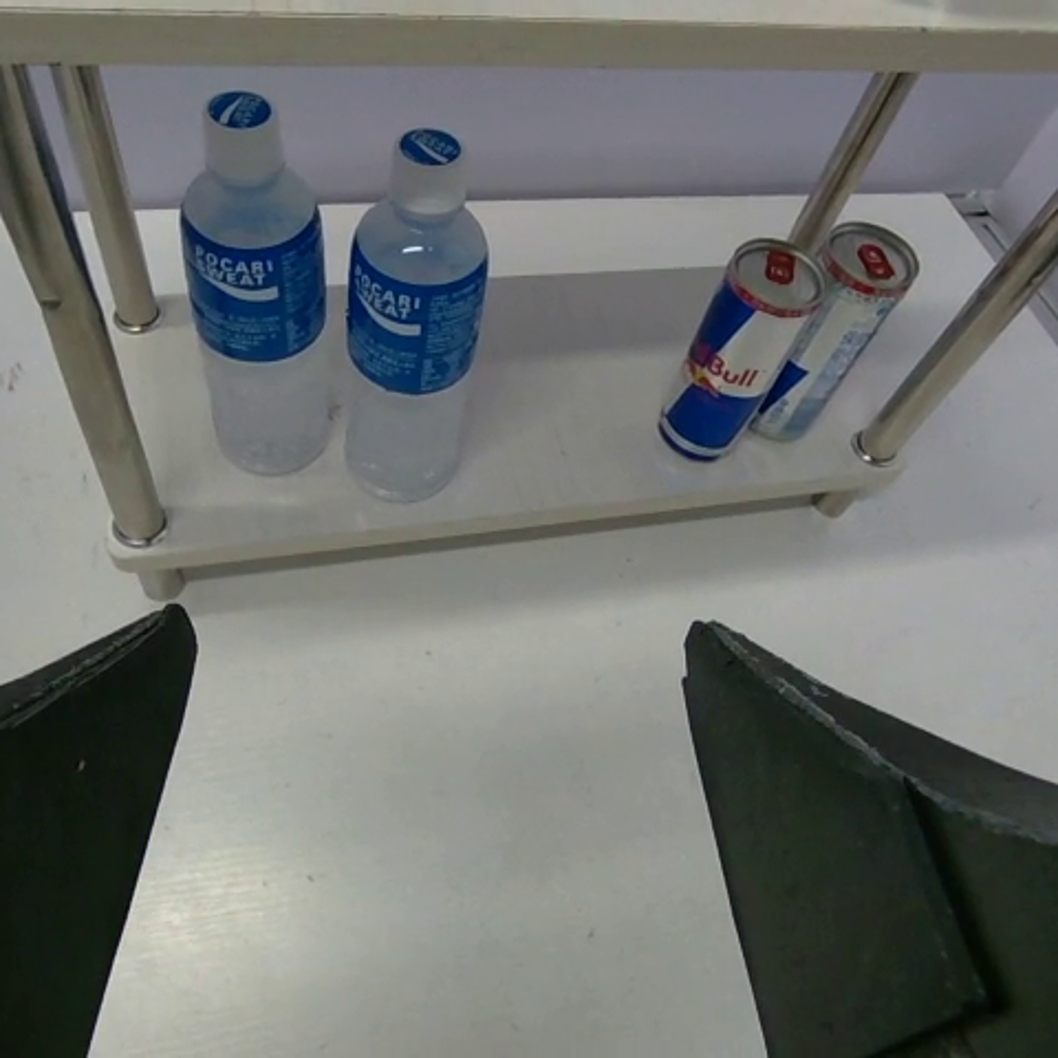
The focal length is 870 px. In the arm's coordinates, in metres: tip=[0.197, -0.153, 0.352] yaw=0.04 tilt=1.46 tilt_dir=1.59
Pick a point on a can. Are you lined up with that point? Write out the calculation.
Can: at (770, 292)
Going straight down, the gripper lands at: (349, 935)
Error right in the image ≈ 0.179 m
Error up in the image ≈ 0.276 m
Image right, in the arm's axes = (cos(yaw), sin(yaw)) = (cos(0.04), sin(0.04)) = (0.999, 0.040)
Image up, in the arm's axes = (-sin(yaw), cos(yaw)) = (-0.040, 0.999)
Move = error right * image right + error up * image up = 0.179 * (0.999, 0.040) + 0.276 * (-0.040, 0.999) = (0.168, 0.283) m
New position = tip + move = (0.197, -0.153) + (0.168, 0.283) = (0.365, 0.130) m
Distance to move = sqrt(0.168^2 + 0.283^2) = 0.329 m
Lined up (within 0.02 m)? 0.329 >= 0.02, so no
